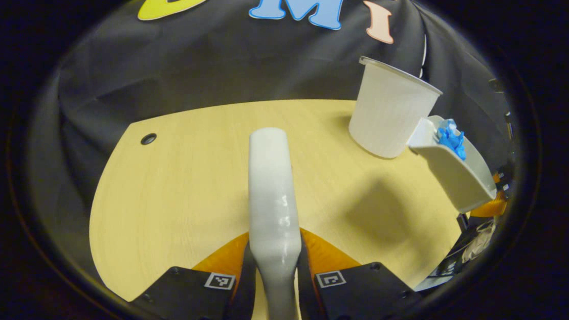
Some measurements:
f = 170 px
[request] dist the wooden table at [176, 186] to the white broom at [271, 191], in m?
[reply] 0.281
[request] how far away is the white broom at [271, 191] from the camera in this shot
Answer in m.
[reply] 0.120
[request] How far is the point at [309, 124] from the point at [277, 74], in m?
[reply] 0.247
